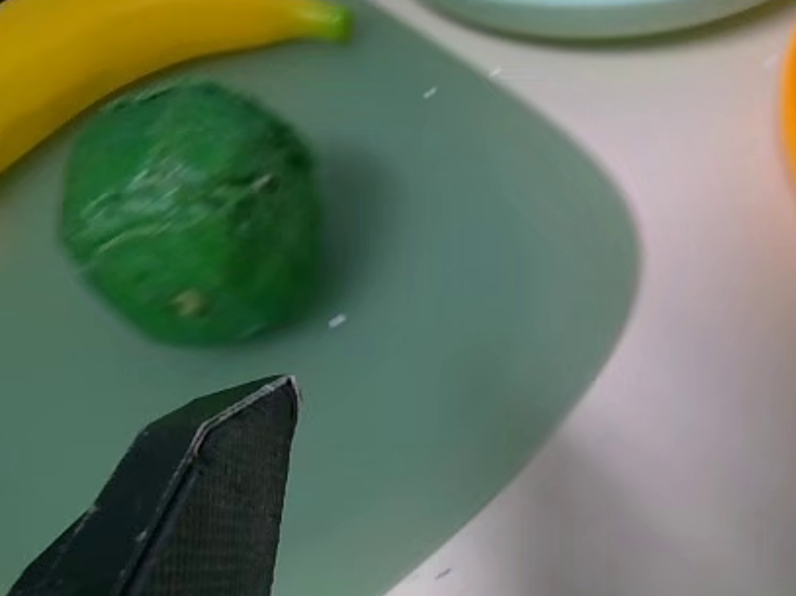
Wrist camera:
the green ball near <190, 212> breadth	5.5 cm
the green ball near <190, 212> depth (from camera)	15.7 cm
